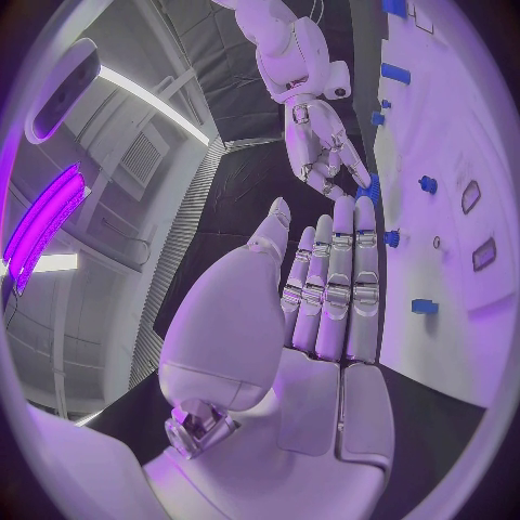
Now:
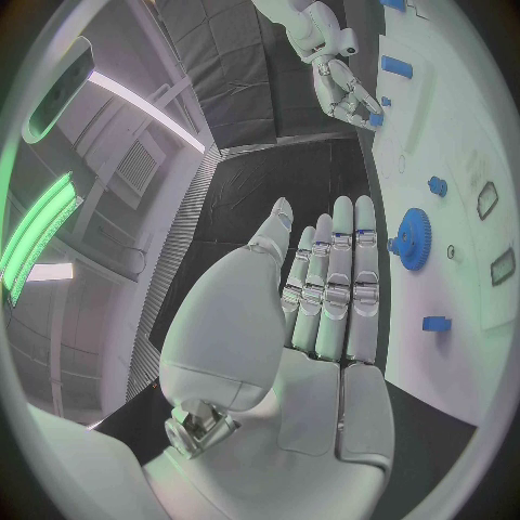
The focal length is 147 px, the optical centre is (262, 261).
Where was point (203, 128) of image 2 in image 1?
[207, 120]
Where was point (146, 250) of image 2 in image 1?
[150, 241]
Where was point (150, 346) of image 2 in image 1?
[153, 335]
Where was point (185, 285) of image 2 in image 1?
[189, 275]
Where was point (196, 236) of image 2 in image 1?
[200, 228]
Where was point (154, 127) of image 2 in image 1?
[158, 119]
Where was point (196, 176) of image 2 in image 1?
[200, 168]
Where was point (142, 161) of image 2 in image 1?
[146, 153]
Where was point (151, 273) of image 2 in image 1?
[154, 264]
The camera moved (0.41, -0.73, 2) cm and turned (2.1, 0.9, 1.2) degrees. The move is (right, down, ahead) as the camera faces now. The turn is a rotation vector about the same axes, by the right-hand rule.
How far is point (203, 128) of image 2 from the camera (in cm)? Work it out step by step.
Match in image 1: (207, 120)
Lens distortion: too large to triangulate
Estimated depth ≈ 217.2 cm
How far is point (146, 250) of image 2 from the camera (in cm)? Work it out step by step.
Match in image 1: (150, 241)
Lens distortion: too large to triangulate
Estimated depth ≈ 153.0 cm
